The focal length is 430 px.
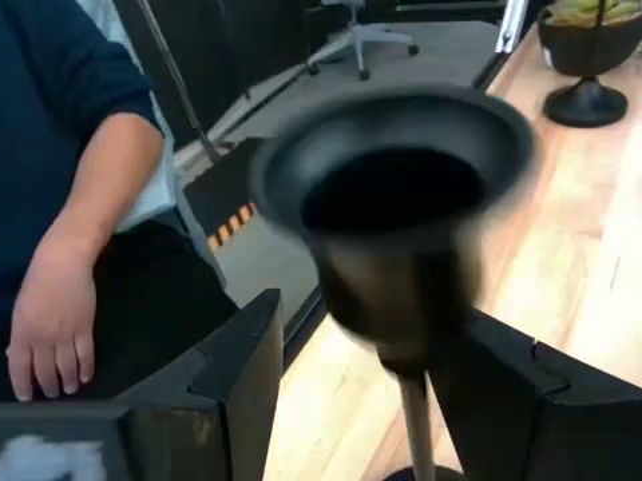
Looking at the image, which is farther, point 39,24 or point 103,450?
point 39,24

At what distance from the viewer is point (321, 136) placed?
0.264 feet

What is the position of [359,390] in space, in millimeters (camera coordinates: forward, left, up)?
(257, -22, -89)

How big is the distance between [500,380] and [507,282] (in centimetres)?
23.7

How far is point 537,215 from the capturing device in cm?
32.5

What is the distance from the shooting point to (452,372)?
8.6 centimetres

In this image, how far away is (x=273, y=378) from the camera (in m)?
0.091

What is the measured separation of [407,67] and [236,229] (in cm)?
162.3

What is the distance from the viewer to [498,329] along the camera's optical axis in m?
0.083

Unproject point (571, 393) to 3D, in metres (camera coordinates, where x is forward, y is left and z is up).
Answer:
(0.061, -0.035, -0.021)

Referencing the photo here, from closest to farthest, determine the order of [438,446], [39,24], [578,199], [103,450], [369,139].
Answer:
[103,450], [369,139], [438,446], [578,199], [39,24]

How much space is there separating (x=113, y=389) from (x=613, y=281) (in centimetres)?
45.3

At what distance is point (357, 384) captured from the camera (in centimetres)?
26.1

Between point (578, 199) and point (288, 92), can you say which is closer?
point (578, 199)

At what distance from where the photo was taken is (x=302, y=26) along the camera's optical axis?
123.10 inches

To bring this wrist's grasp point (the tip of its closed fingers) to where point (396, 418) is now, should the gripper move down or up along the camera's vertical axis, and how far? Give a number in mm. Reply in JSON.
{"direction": "down", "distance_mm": 80}

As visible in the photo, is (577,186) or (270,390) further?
(577,186)

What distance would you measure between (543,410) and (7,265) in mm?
546

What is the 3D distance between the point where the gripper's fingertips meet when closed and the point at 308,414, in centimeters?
16.8

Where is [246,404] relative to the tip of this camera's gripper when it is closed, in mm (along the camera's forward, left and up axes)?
(-40, 22, -7)

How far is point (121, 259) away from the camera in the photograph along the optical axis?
0.586 metres

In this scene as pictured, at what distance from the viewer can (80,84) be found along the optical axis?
20.46 inches

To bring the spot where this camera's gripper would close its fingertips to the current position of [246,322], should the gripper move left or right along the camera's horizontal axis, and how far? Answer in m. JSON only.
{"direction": "left", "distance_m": 0.025}

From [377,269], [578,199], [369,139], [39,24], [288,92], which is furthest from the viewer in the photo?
[288,92]

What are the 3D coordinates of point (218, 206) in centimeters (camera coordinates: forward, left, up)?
(180.4, 42.1, 14.0)

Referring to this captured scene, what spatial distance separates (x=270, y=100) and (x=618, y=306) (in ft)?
9.204

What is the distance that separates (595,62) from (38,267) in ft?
1.953
